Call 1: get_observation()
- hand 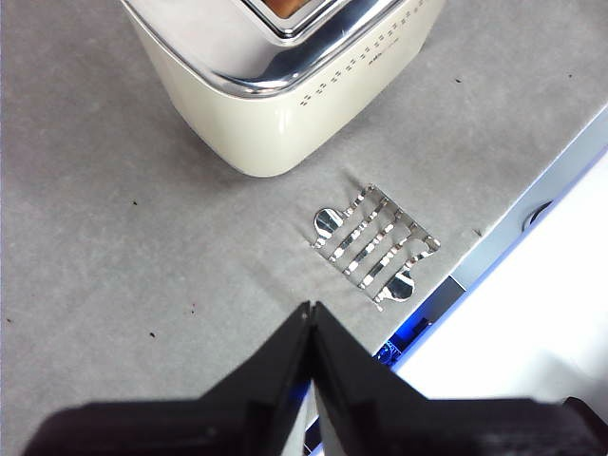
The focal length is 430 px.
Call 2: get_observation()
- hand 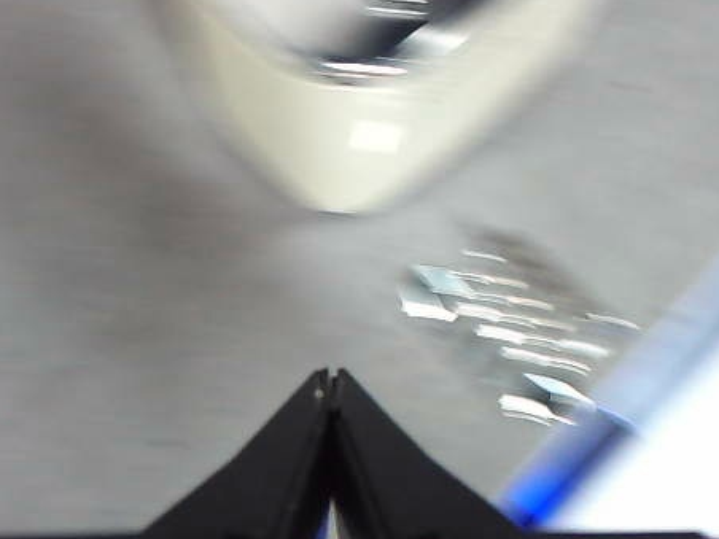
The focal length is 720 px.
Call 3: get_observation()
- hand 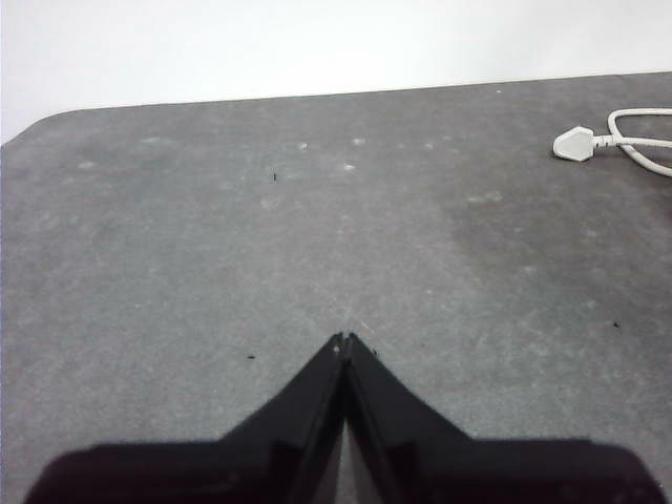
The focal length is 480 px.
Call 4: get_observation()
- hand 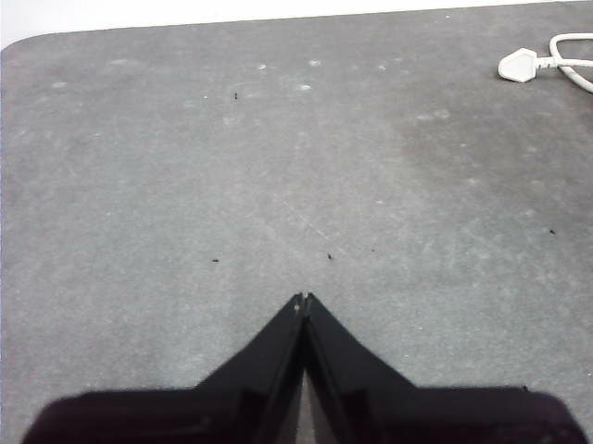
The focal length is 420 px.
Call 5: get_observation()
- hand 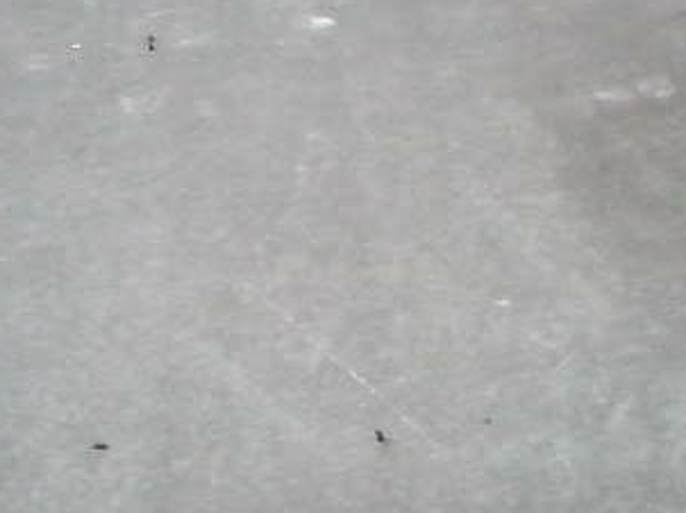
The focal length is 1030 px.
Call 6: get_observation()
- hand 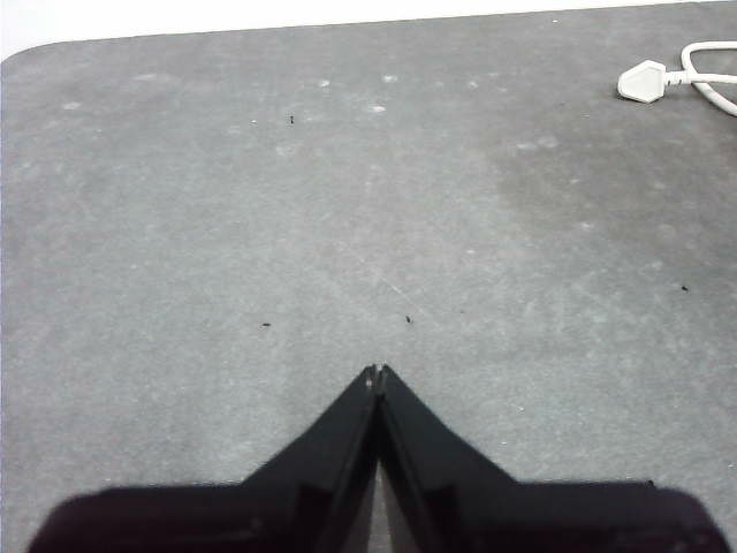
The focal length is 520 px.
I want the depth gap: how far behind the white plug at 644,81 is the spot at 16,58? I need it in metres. 0.158
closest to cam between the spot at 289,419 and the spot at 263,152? spot at 289,419
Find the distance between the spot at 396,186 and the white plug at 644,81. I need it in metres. 0.252
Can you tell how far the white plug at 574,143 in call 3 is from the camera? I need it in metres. 0.476
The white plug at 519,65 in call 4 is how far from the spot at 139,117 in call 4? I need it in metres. 0.396
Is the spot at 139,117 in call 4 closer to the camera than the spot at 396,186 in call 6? No.
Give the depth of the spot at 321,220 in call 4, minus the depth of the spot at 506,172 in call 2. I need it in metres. -0.190
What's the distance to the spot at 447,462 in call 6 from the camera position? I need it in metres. 0.084
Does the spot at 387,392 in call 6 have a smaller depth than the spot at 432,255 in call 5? Yes.
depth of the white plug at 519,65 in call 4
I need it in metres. 0.446
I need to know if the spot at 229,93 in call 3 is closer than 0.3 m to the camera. No.
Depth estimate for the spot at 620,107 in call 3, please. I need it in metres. 0.599
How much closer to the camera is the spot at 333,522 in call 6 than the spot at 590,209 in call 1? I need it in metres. 0.363
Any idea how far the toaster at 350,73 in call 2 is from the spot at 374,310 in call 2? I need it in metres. 0.188
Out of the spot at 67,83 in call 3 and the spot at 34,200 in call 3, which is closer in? spot at 34,200 in call 3
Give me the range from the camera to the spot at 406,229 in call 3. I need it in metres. 0.388
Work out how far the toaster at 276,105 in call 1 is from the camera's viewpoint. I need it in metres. 0.263
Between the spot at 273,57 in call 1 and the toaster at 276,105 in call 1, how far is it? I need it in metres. 0.029
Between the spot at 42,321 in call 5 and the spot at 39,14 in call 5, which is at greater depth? spot at 39,14 in call 5
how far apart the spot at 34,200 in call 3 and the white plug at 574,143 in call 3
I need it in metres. 0.530
